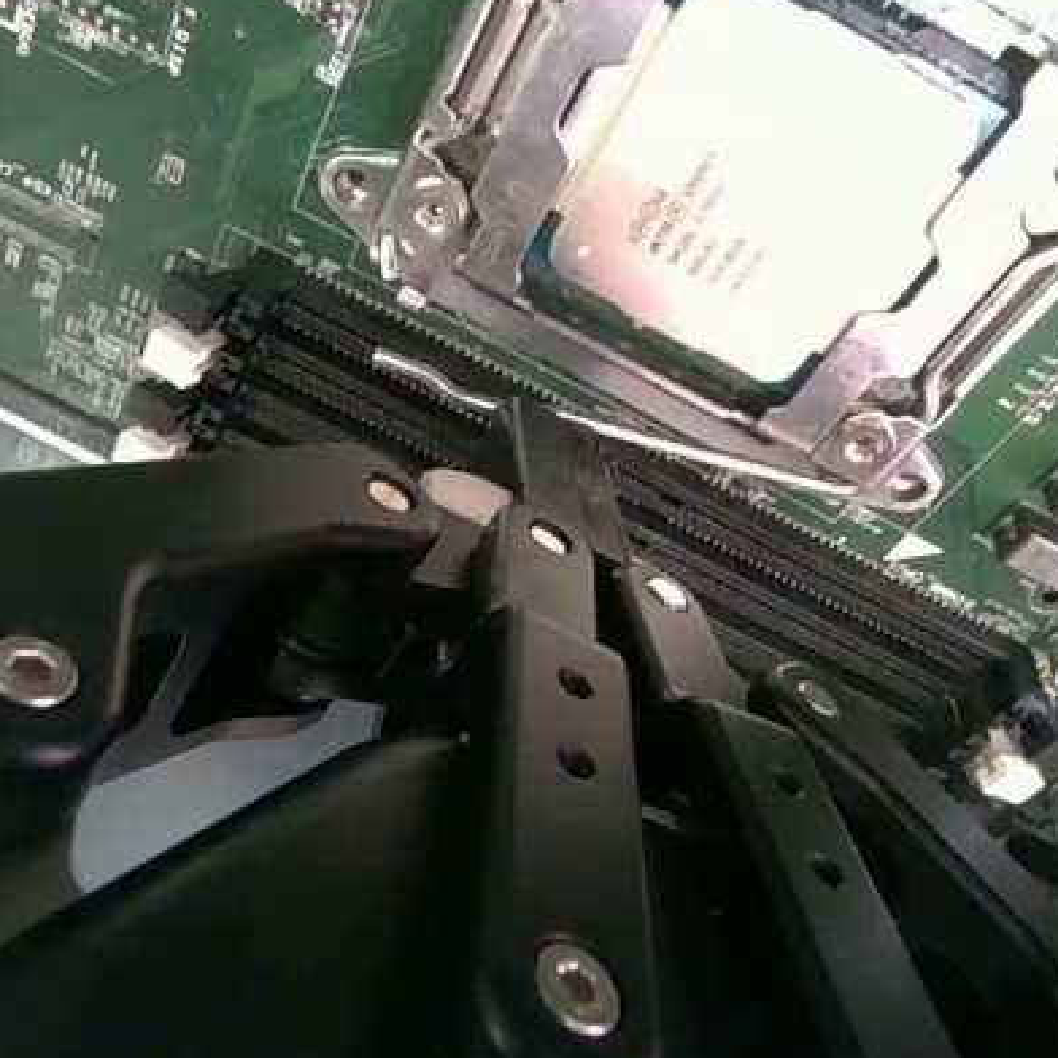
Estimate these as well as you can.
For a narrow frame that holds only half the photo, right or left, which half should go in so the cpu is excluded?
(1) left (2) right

(1)

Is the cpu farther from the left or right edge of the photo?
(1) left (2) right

(1)

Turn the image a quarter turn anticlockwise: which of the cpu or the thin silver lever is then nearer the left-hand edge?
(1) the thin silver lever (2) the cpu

(2)

